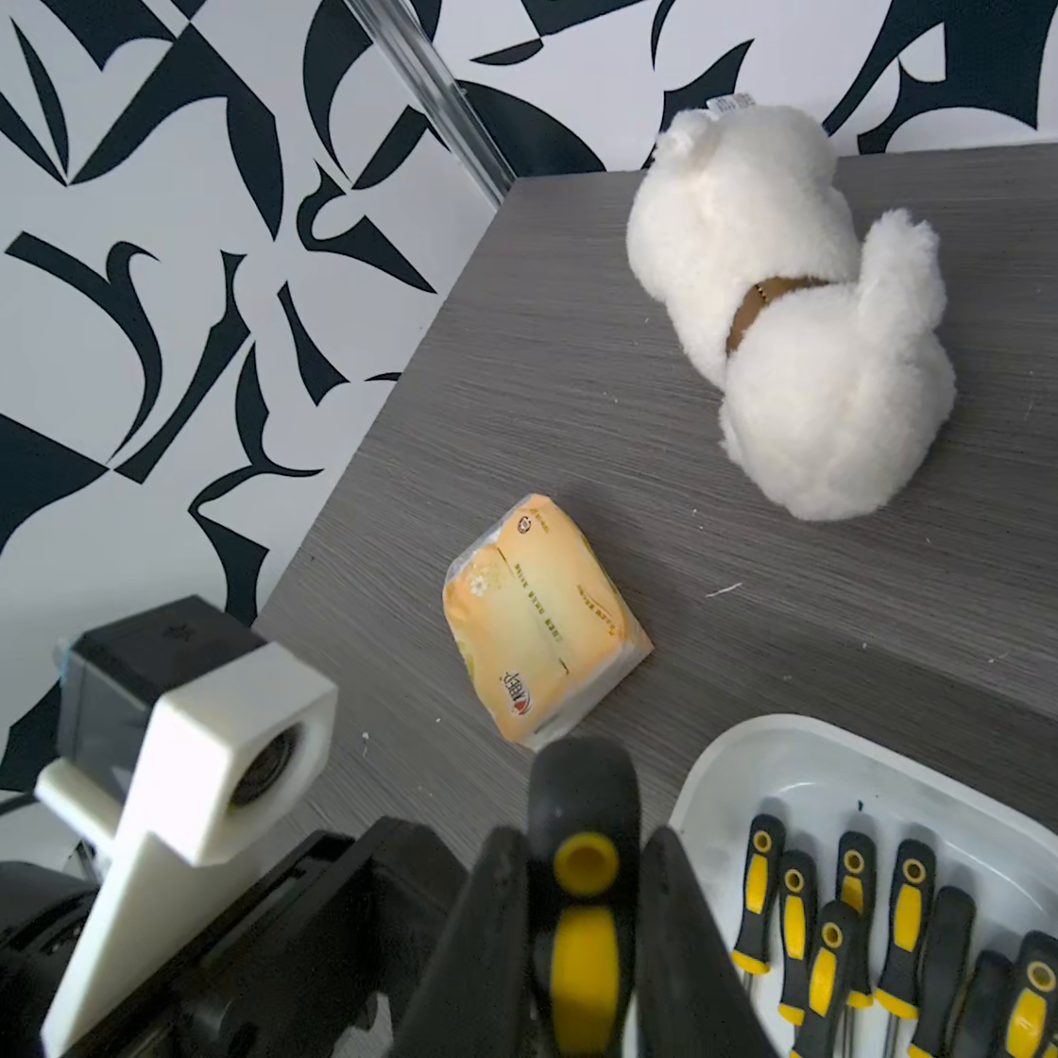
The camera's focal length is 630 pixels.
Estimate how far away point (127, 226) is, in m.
0.524
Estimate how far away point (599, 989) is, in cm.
7.5
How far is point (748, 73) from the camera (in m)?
0.493
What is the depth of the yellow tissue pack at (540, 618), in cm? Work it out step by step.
True span ≈ 10.7 cm
Edges: (465, 666), (607, 576)
Apparent span = sqrt((607 - 465)^2 + (666 - 576)^2) = 168 px
Depth = focal length * true span / apparent span = 630 * 10.7 / 168 = 40.1 cm
